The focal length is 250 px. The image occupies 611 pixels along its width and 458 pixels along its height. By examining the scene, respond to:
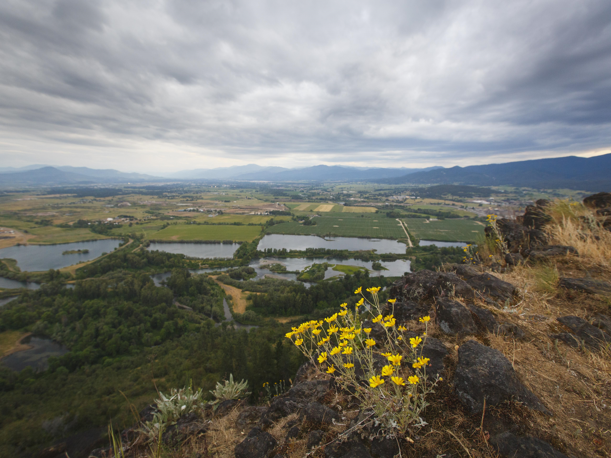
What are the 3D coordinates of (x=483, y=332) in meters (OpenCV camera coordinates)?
(2.96, 1.77, 4.38)

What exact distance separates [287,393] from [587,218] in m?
9.62

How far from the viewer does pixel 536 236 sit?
28.2 feet

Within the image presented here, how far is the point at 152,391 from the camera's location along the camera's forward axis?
883 inches

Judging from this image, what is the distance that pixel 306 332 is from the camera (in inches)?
269

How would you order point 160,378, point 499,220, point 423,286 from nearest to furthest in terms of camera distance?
point 423,286 < point 499,220 < point 160,378

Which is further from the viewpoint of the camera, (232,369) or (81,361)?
(81,361)

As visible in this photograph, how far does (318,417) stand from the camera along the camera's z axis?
11.5ft

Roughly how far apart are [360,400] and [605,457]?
217 centimetres

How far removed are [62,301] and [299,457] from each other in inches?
2250

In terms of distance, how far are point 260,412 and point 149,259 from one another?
68.1m

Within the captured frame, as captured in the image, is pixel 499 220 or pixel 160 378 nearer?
pixel 499 220

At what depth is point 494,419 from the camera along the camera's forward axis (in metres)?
2.72

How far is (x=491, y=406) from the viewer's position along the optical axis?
2.80m

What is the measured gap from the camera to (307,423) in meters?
3.53

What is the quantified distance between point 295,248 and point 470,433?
229 ft

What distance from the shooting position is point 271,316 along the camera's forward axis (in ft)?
135

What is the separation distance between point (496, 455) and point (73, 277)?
237ft

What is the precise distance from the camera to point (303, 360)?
659 inches

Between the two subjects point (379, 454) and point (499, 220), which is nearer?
point (379, 454)

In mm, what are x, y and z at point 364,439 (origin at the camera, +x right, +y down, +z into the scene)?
(688, 2551, 3022)

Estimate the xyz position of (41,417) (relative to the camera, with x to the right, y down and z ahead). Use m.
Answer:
(-21.78, 15.60, 18.82)

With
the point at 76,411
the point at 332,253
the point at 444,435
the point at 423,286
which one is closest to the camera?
the point at 444,435
